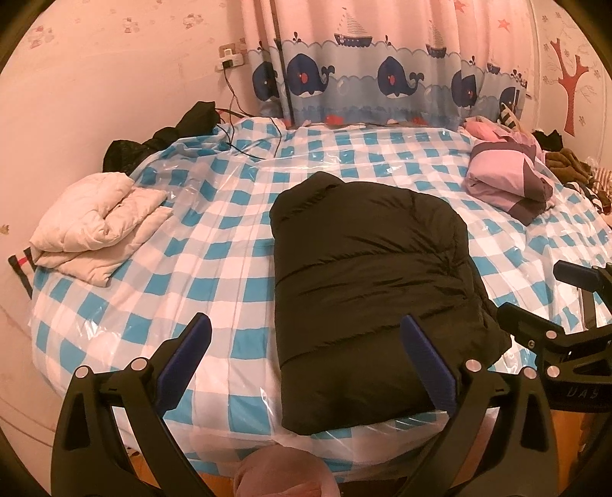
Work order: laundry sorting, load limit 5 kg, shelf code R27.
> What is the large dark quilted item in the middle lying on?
It is lying on a blue and white checked cover.
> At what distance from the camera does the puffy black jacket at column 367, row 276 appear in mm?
251mm
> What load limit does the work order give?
The work order gives a load limit of 5 kg.
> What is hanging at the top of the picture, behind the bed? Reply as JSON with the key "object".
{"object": "curtain"}
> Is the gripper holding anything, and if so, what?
No, it is holding nothing.
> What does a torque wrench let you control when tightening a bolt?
It lets you control how much turning force is applied to the bolt.
